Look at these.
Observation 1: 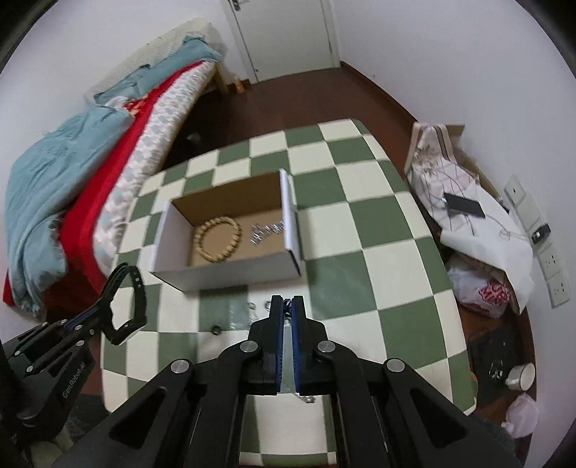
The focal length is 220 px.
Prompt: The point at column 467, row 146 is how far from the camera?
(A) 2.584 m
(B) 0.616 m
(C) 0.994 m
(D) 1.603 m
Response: B

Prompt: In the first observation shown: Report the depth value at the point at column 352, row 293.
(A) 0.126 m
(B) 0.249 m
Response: B

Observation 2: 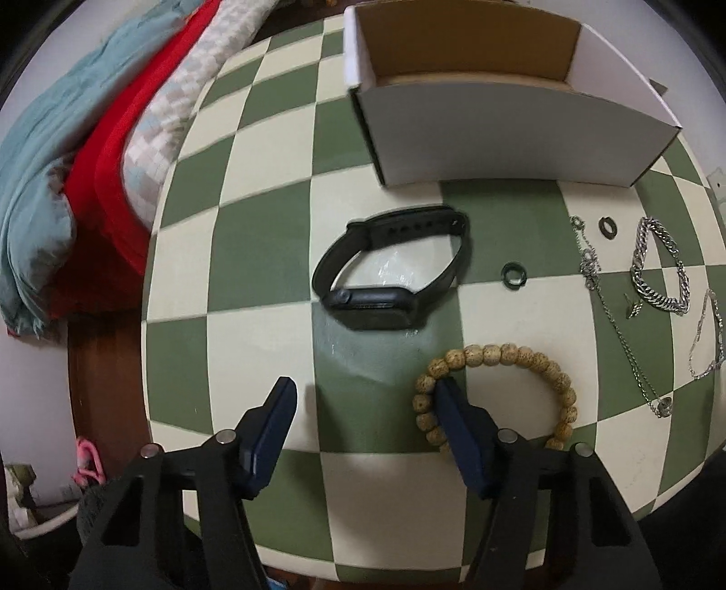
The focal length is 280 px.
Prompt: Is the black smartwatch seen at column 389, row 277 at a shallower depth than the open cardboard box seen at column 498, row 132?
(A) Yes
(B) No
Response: B

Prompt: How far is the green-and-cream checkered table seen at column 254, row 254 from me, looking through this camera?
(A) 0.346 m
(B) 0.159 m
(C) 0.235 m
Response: B

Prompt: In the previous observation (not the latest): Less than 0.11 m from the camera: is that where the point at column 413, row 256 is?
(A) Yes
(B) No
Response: B

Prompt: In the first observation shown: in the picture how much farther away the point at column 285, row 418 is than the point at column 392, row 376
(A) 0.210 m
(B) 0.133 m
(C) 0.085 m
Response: B

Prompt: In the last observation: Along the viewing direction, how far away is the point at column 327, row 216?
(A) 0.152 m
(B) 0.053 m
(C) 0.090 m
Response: A

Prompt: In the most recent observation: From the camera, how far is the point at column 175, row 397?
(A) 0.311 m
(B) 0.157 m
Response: B

